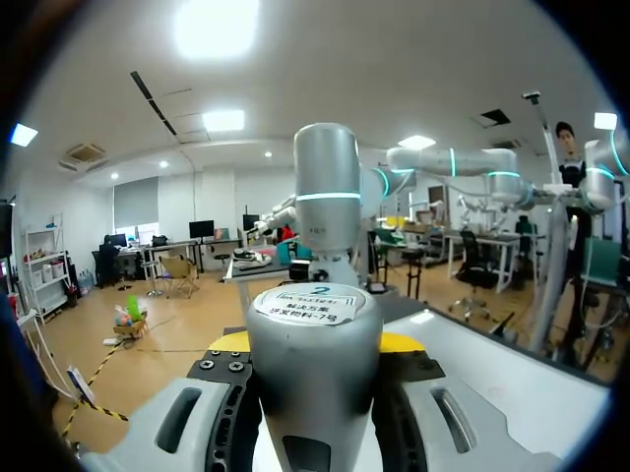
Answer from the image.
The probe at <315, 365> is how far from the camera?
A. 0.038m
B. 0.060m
B

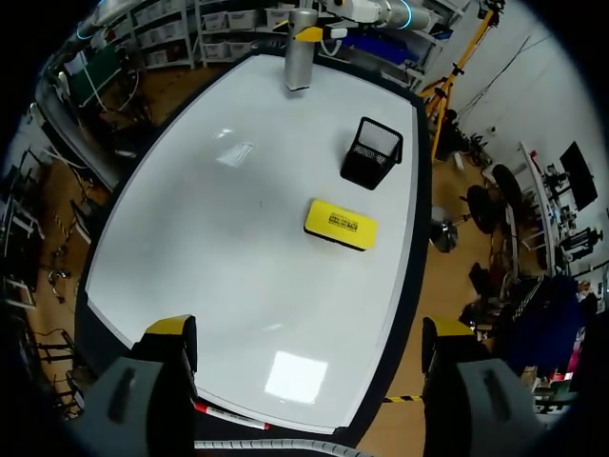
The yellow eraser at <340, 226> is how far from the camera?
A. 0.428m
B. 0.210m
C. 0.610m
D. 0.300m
D

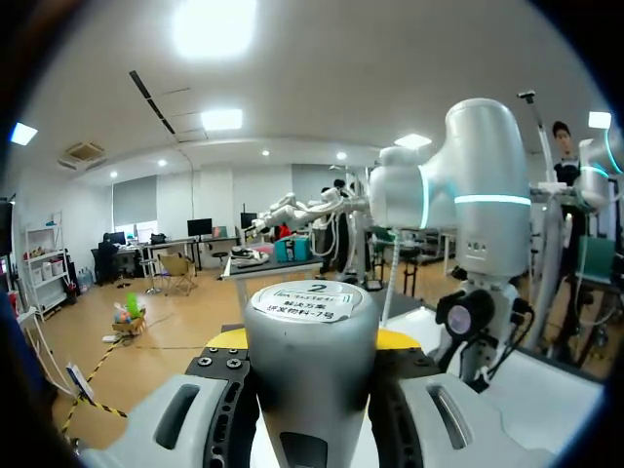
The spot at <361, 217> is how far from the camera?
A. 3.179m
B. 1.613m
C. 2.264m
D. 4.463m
C

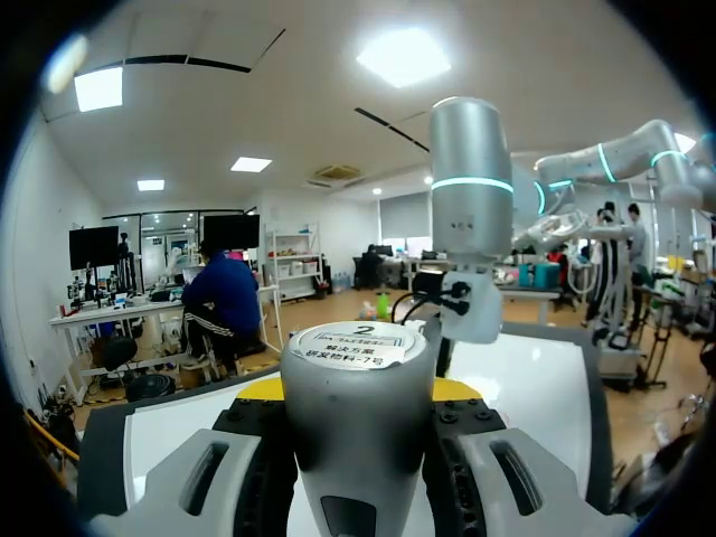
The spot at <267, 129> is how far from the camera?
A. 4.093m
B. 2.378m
B

